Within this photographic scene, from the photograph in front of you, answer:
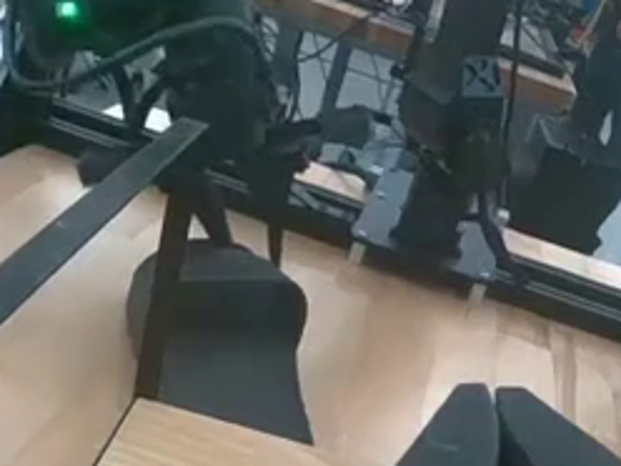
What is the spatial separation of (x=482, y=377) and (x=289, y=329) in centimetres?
15.3

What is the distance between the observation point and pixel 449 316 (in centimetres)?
63.6

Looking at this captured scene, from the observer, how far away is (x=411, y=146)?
0.692m

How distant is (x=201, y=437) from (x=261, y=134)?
184 mm

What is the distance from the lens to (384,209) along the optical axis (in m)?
0.721

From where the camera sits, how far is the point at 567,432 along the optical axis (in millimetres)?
82

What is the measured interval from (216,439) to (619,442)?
303mm

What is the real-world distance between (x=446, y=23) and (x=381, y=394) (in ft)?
0.958

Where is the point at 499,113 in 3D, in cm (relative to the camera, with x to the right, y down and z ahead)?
(15.4, -9.6, 64.5)

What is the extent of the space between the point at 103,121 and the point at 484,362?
1.352ft

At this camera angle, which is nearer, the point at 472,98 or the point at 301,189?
the point at 472,98

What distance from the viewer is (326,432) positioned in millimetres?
463

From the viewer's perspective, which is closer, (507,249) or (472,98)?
(472,98)

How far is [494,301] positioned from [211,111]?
33.1cm

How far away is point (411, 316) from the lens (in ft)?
2.037

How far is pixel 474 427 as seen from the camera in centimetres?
8.5

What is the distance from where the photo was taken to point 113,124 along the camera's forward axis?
76.8 centimetres

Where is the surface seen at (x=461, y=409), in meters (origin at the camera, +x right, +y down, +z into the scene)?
(0.018, 0.021, 0.091)

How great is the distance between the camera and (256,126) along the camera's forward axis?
471 mm

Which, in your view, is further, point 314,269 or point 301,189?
point 301,189

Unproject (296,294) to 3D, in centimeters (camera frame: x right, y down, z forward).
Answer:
(-0.7, 3.9, 50.9)
